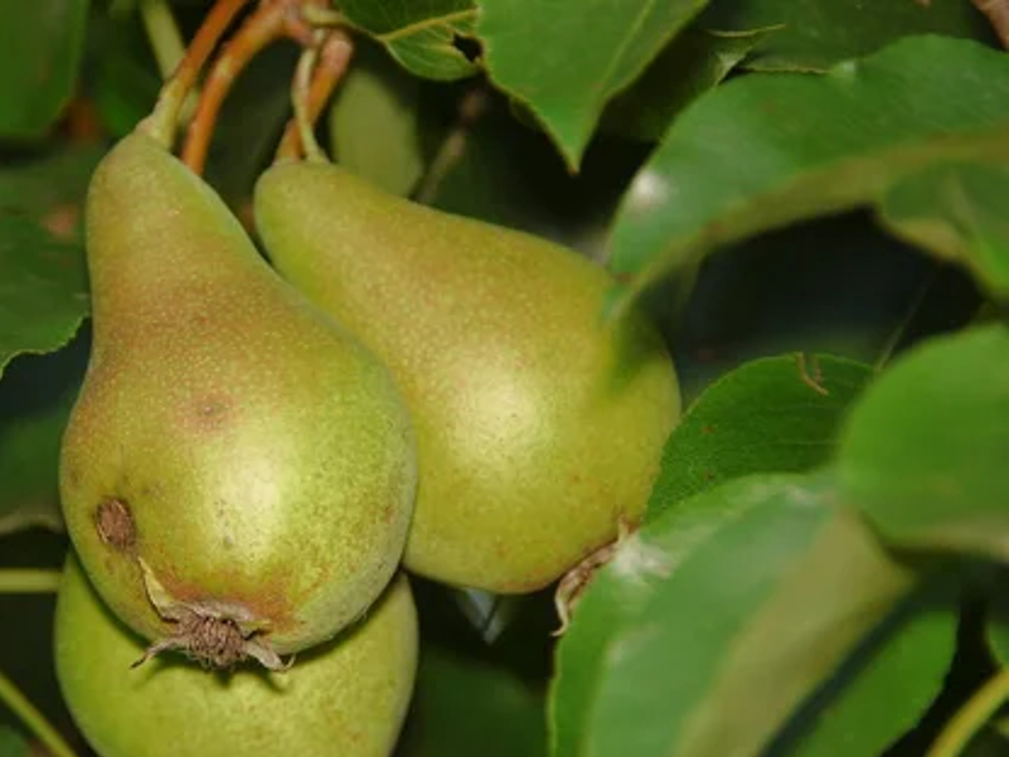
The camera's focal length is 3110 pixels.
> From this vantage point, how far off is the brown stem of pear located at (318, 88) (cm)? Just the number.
58.1
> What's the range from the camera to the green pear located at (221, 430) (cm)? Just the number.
49.0
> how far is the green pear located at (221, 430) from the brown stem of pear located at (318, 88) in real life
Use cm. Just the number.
11.3
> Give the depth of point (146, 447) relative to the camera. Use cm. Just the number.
49.2
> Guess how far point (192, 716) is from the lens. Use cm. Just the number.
53.8
